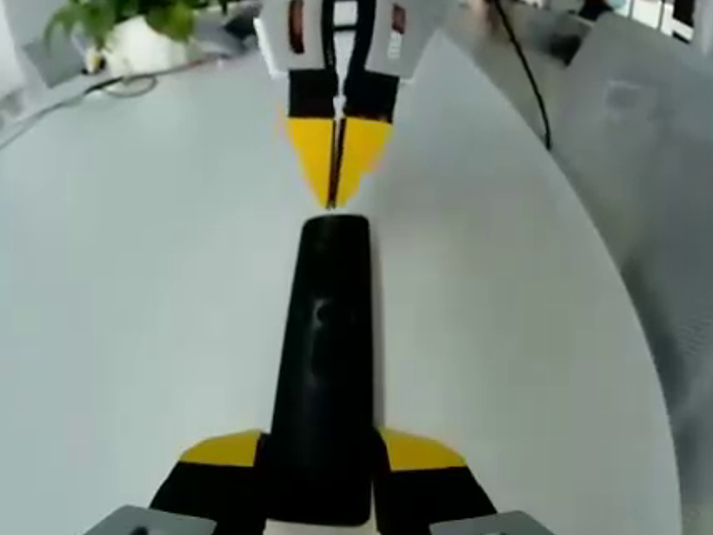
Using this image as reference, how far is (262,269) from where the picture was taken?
188 millimetres

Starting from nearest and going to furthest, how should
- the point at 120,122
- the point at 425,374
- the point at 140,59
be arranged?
the point at 425,374 < the point at 120,122 < the point at 140,59

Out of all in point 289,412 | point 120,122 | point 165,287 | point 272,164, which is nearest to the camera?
point 289,412

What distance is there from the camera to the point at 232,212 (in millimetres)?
222

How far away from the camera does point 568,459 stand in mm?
115

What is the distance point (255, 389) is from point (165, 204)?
0.547 ft

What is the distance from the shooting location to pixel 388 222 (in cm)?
21.3

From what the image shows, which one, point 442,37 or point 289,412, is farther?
point 442,37

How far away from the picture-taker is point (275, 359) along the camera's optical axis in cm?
15.2

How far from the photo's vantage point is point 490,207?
0.730 feet

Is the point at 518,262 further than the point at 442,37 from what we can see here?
No

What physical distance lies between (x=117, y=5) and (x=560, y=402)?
0.710 m

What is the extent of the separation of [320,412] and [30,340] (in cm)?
19.0

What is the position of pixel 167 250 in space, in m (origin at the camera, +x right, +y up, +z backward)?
(-0.117, 0.010, -0.199)

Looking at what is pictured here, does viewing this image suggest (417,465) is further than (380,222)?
No

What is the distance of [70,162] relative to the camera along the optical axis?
30.4 cm

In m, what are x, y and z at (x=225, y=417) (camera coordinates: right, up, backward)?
(-0.054, -0.063, -0.132)

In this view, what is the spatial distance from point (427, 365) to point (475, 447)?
0.139 feet

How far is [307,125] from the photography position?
5.69 inches

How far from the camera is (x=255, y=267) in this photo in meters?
0.188

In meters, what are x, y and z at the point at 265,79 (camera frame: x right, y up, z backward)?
(-0.120, 0.258, -0.425)

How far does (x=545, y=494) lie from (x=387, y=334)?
0.103 metres

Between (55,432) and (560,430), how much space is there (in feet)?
0.778
